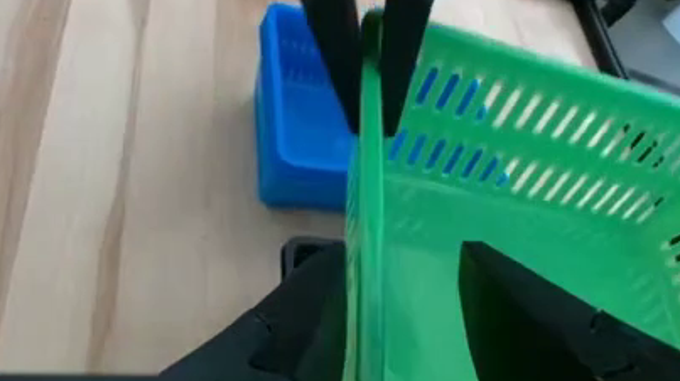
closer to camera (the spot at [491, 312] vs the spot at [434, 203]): spot at [491, 312]
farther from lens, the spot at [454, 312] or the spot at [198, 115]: spot at [198, 115]
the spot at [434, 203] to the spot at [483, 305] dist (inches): 4.6
